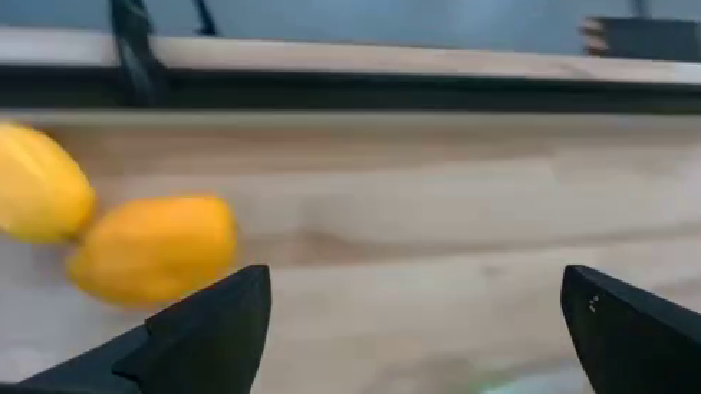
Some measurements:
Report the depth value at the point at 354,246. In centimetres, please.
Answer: Approximately 28.4 cm.
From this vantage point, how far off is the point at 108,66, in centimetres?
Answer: 25.1 cm from the camera.
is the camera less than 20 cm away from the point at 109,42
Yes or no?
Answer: no
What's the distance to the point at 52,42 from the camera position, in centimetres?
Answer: 25.2 cm from the camera.
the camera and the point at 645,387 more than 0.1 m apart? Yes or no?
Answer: no
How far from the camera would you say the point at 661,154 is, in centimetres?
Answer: Maybe 34.5 cm.
